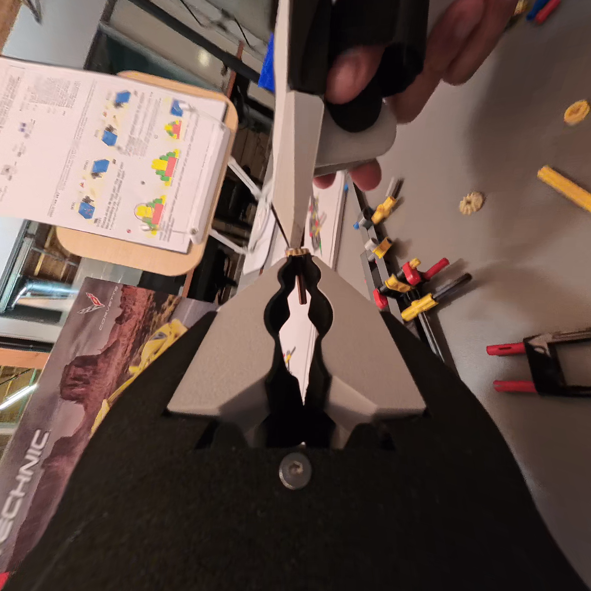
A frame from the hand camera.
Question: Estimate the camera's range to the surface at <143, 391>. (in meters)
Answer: Looks like 0.070 meters.

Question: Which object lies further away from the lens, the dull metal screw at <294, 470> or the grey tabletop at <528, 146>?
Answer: The grey tabletop is the more distant one.

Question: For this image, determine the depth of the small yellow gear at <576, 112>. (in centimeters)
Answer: Close to 11.8 centimeters.

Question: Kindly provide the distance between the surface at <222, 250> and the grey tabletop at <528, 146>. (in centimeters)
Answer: Around 220.8 centimeters, point to point.

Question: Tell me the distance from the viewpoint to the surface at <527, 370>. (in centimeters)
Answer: Looks like 11.4 centimeters.

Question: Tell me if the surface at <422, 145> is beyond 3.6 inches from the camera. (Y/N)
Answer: Y

